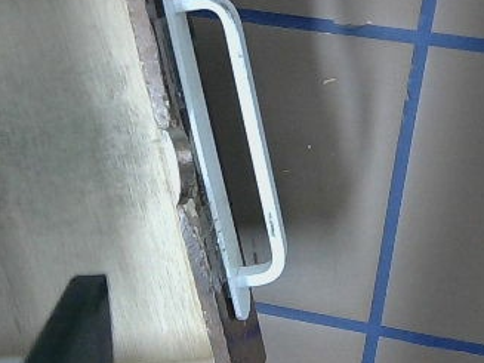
What's the remaining forward stroke to the handle at column 244, row 276? Answer: 20.0 cm
In which direction and by how much should the end effector translate sideways to align with the handle at column 244, row 276? Answer: 2.8 cm to the left
